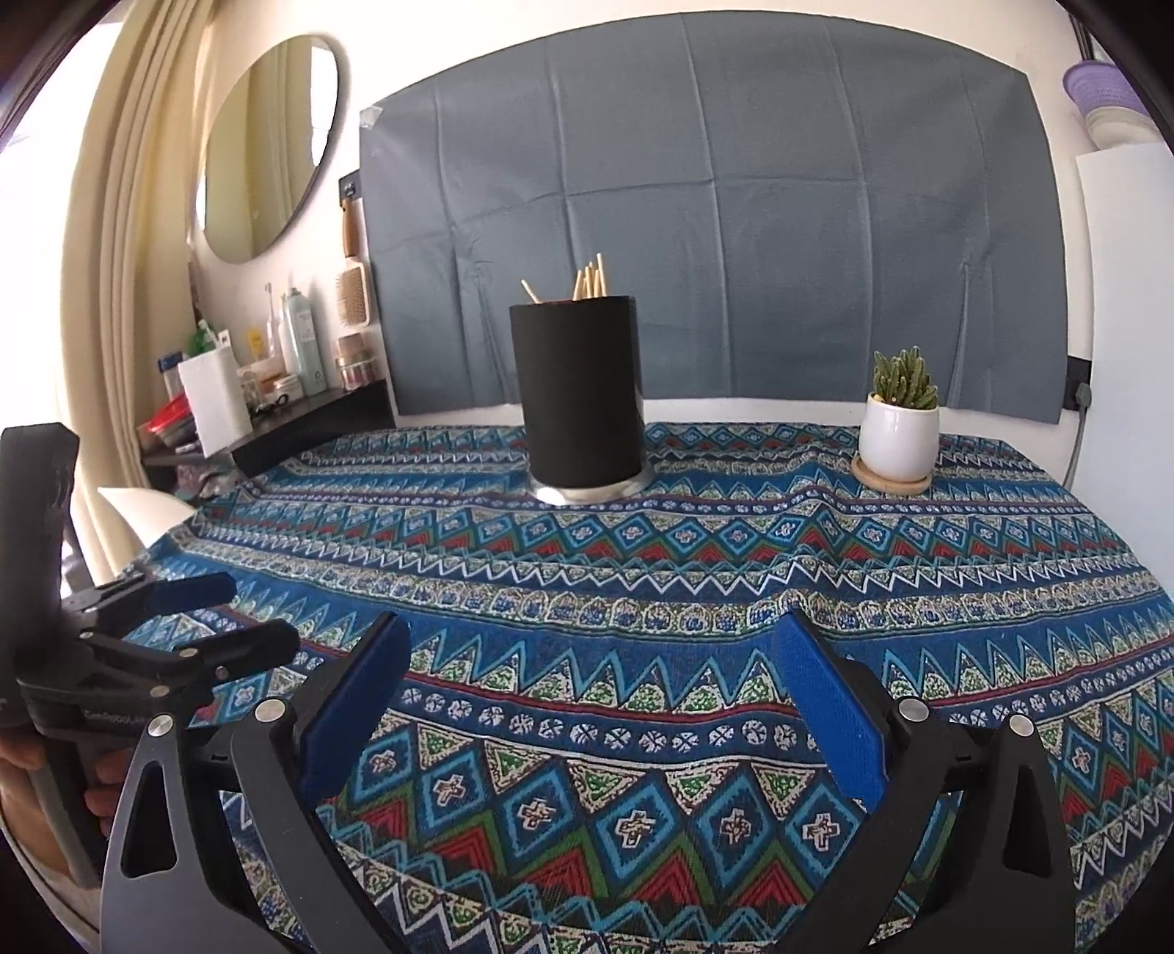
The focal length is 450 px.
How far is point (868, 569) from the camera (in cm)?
24.4
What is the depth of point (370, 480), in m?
0.48
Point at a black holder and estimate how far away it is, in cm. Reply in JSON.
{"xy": [577, 352], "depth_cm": 33.0}
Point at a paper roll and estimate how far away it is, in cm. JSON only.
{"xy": [210, 376], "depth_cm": 47.4}
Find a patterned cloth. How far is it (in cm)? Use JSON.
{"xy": [593, 759], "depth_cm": 15.8}
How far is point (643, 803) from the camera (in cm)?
13.6
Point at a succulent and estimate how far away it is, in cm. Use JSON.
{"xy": [902, 382], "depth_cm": 30.8}
